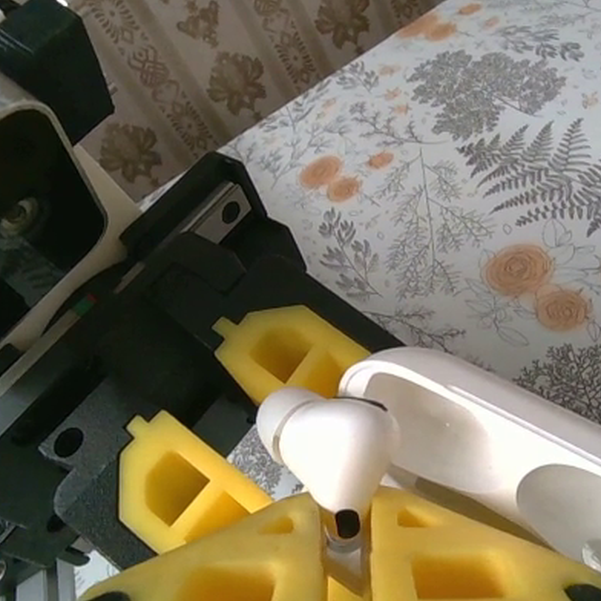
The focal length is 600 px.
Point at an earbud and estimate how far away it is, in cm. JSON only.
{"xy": [319, 440], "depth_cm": 8.4}
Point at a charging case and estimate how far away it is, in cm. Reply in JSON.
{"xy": [532, 480], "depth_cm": 8.5}
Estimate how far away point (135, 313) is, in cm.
12.8
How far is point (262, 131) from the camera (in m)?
0.604
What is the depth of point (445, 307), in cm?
36.4
